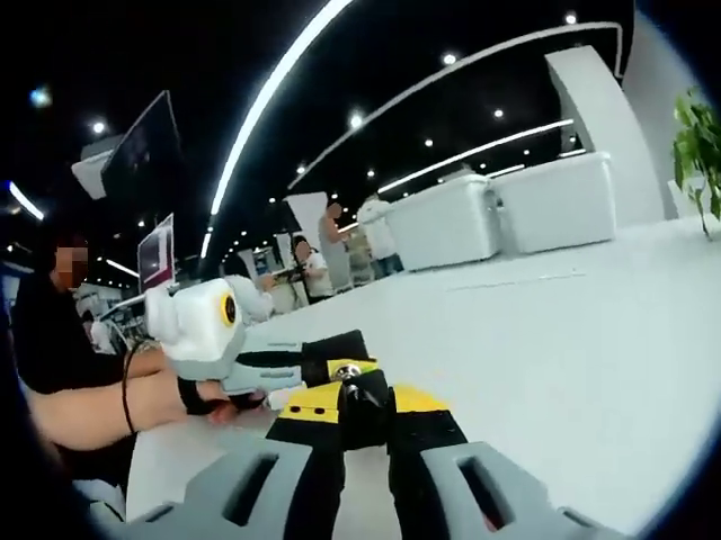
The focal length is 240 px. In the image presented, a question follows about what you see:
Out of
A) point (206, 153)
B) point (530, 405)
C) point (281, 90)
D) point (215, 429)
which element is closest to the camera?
point (530, 405)

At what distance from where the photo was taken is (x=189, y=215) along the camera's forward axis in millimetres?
3582

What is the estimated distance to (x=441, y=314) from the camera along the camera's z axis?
1.162 ft

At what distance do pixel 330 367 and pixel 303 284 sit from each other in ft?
6.23

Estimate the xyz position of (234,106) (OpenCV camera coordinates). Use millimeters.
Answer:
(-1550, -1886, 1895)

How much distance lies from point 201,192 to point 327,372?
14.422ft

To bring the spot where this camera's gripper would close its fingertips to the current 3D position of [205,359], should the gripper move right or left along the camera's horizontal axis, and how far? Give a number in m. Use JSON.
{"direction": "left", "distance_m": 0.129}

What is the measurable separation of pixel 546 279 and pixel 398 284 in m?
0.47

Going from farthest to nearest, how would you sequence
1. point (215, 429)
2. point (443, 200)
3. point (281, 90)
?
point (281, 90) → point (443, 200) → point (215, 429)

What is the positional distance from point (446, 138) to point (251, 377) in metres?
4.93

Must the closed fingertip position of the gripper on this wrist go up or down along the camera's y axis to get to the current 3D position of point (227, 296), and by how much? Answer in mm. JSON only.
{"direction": "up", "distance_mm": 35}

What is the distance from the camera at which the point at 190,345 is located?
0.13 meters

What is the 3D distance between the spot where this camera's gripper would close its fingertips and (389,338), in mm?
195

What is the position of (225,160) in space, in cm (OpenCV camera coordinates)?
(-203.2, -156.0, 262.5)

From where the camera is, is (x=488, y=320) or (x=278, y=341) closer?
(x=278, y=341)

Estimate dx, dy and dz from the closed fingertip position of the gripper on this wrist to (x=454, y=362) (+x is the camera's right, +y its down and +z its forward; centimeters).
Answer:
(6.8, 3.2, 7.7)

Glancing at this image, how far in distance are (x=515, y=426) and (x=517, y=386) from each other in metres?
0.04

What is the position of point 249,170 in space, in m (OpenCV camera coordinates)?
(-2.053, -1.712, 3.402)

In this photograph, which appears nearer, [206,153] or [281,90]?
[281,90]

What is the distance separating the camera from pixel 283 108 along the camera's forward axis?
2.37 meters

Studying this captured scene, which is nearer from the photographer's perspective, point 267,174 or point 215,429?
point 215,429

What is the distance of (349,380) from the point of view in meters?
0.15

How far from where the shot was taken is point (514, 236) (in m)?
0.63

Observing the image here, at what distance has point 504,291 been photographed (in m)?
0.36

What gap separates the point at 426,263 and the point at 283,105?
2835 mm

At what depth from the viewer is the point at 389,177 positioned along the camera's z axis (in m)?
4.74

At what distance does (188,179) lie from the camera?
269.0cm
